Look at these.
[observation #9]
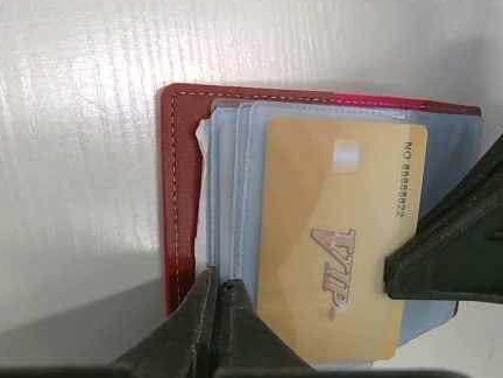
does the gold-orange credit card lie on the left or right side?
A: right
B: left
A
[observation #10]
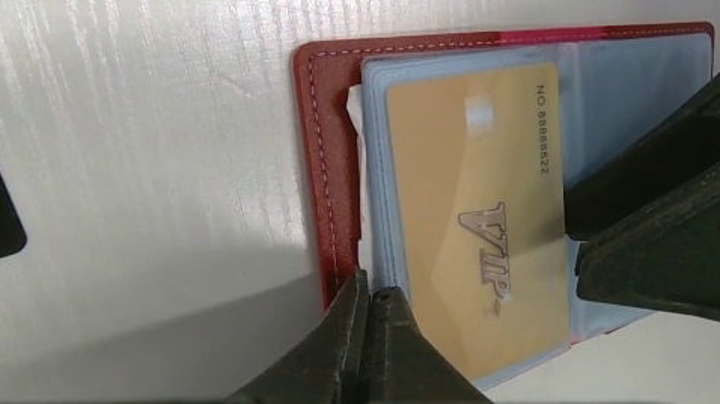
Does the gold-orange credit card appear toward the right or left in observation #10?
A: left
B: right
B
